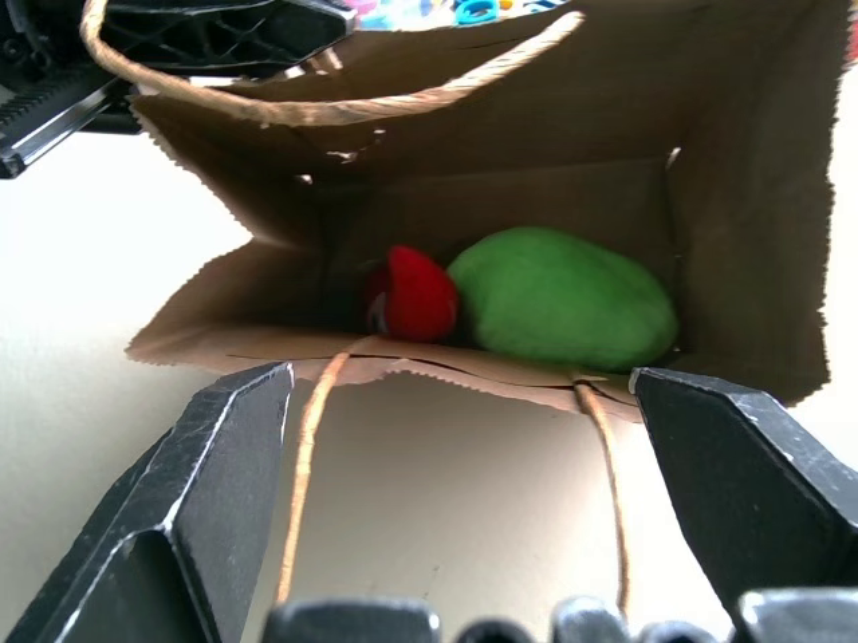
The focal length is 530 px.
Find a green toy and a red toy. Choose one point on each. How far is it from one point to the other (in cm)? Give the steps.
Green toy: at (546, 295), depth ≈ 21.3 cm
Red toy: at (409, 295), depth ≈ 21.3 cm
Difference in the image plane ≈ 5.5 cm
Depth difference = 21.3 - 21.3 = 0.0 cm
Total distance = sqrt(difference in the image plane^2 + depth difference^2) = sqrt(5.5^2 + 0.0^2) = 5.5 cm
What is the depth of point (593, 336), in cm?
21.0
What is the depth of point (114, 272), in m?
0.340
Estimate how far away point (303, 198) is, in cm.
26.6
